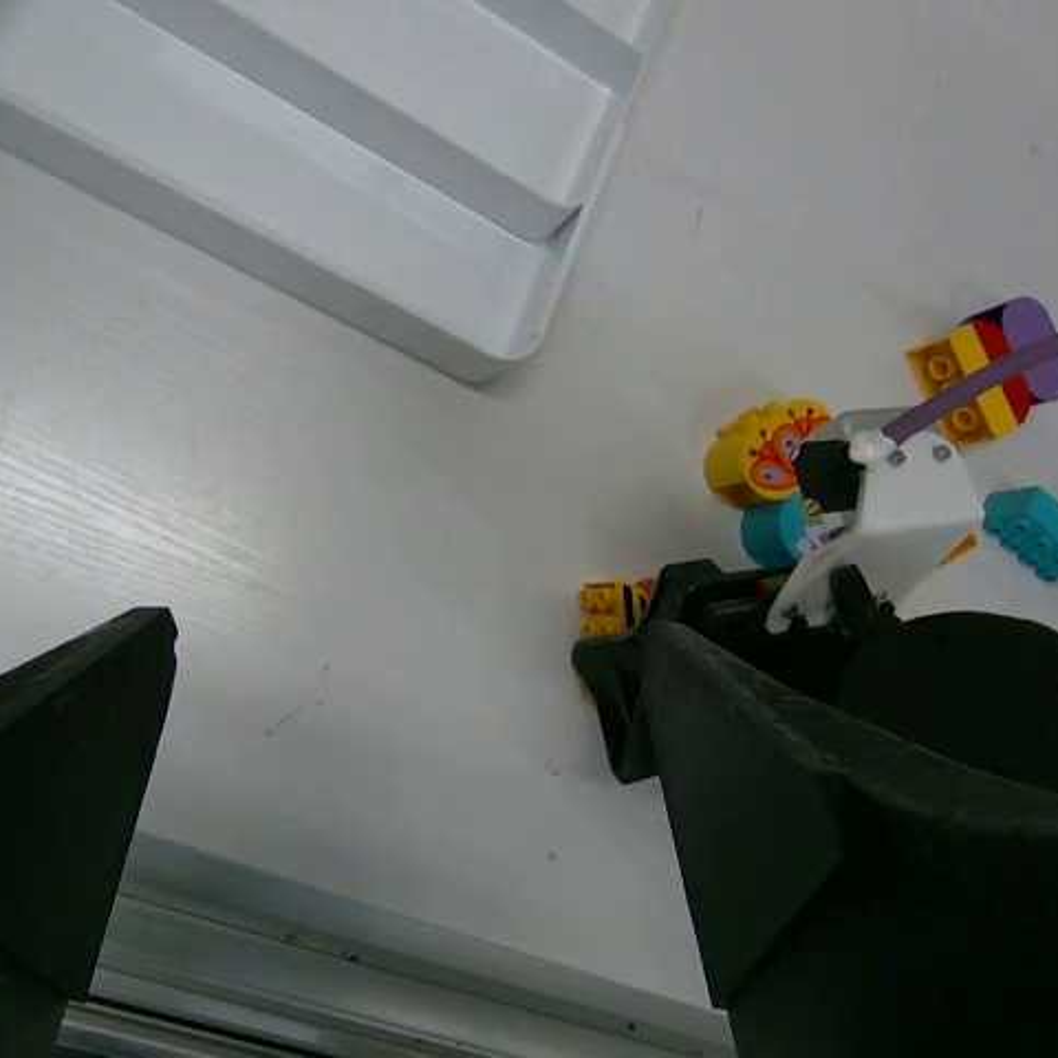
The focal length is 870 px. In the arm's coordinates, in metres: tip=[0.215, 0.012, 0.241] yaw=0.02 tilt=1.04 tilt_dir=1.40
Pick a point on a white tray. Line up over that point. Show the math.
White tray: pixel (78, 87)
Spot straight below the gripper: (257, 638)
Gap right in the image ≈ -0.085 m
Gap up in the image ≈ 0.233 m
Image right, in the arm's axes = (cos(yaw), sin(yaw)) = (cos(0.02), sin(0.02)) = (1.000, 0.020)
Image up, in the arm's axes = (-sin(yaw), cos(yaw)) = (-0.020, 1.000)
Move = gap right * image right + gap up * image up = -0.085 * (1.000, 0.020) + 0.233 * (-0.020, 1.000) = (-0.090, 0.231) m
Target = tip + move = (0.215, 0.012) + (-0.090, 0.231) = (0.125, 0.243) m
Distance to move = sqrt((-0.090)^2 + 0.231^2) = 0.248 m
Lined up before the move (within 0.02 m)? 0.248 >= 0.02, so no
